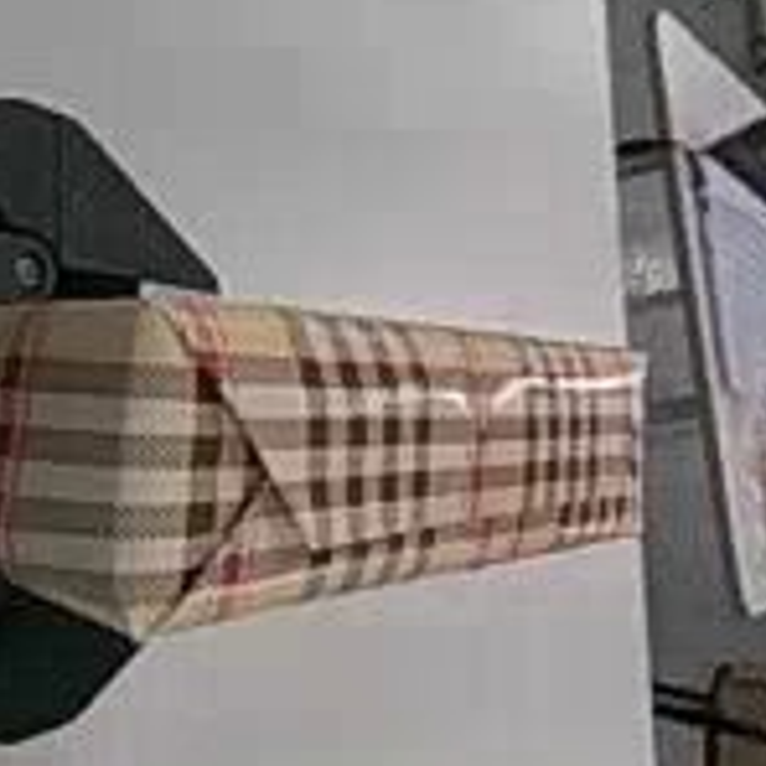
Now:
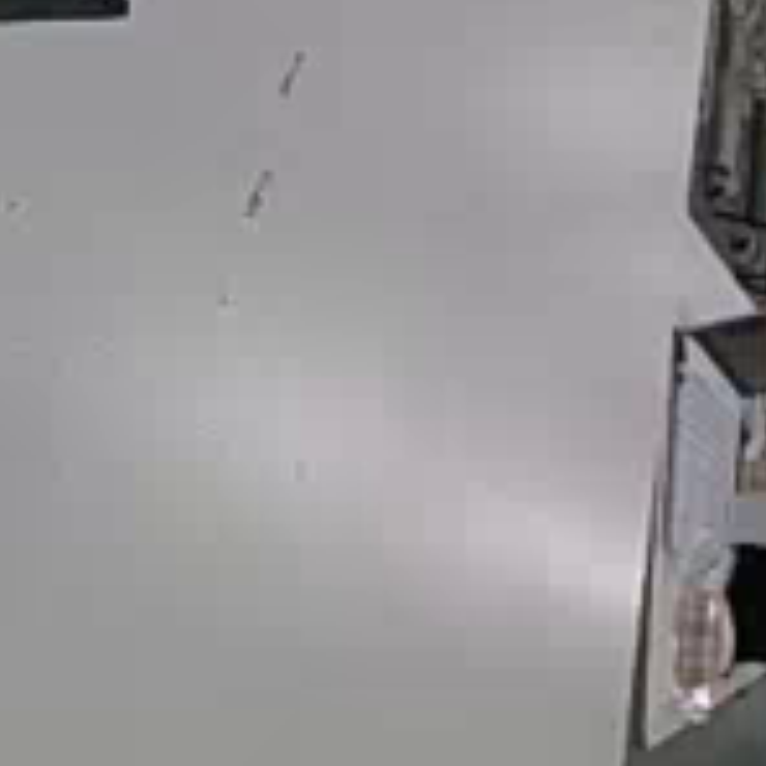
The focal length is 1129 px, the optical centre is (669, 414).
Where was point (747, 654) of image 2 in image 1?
out of view
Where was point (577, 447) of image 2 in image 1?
[453, 197]
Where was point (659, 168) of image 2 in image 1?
out of view
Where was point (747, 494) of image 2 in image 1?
out of view
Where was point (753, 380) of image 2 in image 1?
out of view
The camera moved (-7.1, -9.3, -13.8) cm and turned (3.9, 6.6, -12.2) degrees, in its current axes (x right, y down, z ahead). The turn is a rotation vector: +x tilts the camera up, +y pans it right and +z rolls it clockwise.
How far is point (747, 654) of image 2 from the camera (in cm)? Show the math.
Match in image 1: out of view, so can't triangulate
Depth by eye ≈ 167.7 cm
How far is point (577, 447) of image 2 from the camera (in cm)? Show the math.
Match in image 1: (453, 197)
Lens distortion: small
Without the rotation = (453, 197) rotated by (-3.9, -6.6, 12.2) degrees = (363, 216)
Shift in y = 216 − 447 = -231 px
Pixels from centre = 216 − 414 = -198 px
Depth = (focal length × move down − pixels from centre × move ahead) / shift = (1129 × (-9.3) − (-198) × (-13.8)) / (-231) = (-10499.7 − 2732.4) / (-231) = -13232.1 / (-231) = 57.3 cm
